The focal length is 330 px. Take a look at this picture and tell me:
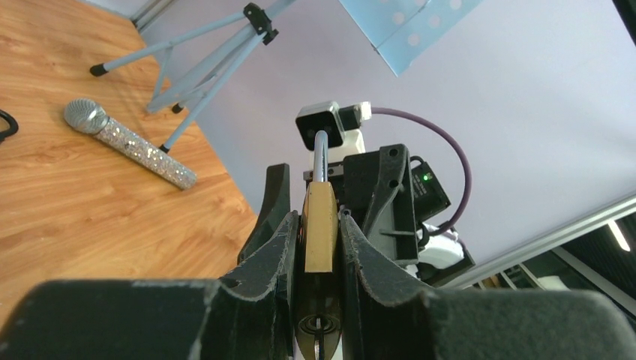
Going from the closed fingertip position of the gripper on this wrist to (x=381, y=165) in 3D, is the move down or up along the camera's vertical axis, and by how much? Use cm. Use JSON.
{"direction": "up", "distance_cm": 3.2}

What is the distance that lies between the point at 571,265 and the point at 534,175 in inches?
200.61

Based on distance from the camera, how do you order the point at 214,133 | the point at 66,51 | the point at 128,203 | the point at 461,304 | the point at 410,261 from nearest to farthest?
the point at 461,304 → the point at 410,261 → the point at 128,203 → the point at 66,51 → the point at 214,133

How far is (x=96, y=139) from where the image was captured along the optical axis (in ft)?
1.702

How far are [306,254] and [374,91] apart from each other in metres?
0.741

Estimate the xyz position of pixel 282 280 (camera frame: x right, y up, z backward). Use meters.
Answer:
(-0.011, -0.026, -0.085)

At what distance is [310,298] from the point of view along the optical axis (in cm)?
10.2

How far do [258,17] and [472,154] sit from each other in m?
0.571

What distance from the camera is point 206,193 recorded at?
0.706 m

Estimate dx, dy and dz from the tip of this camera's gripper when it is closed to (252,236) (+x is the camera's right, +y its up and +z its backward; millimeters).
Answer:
(-57, -26, -113)

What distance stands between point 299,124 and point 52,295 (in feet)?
0.976

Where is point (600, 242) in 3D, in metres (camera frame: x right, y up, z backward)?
(3.634, -0.783, -4.210)

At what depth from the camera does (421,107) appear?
783 mm

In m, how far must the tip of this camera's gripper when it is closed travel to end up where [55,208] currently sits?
0.425

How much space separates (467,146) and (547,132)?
0.585 ft

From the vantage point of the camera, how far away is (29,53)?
49.3 centimetres

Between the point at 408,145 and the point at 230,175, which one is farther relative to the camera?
the point at 230,175

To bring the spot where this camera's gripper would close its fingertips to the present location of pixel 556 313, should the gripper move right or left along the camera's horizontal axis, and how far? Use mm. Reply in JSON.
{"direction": "right", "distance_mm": 26}

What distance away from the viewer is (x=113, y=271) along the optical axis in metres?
0.429

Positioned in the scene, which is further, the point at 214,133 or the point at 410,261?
the point at 214,133

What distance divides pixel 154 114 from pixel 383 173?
0.601 m

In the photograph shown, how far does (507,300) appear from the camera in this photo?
3.4 centimetres

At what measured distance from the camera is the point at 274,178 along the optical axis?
1.033 feet

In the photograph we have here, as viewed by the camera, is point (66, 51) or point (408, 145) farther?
point (408, 145)

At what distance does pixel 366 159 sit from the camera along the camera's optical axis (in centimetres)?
29.3

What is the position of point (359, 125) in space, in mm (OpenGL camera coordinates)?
(36, 57, -324)

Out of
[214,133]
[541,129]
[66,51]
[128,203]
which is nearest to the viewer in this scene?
[128,203]
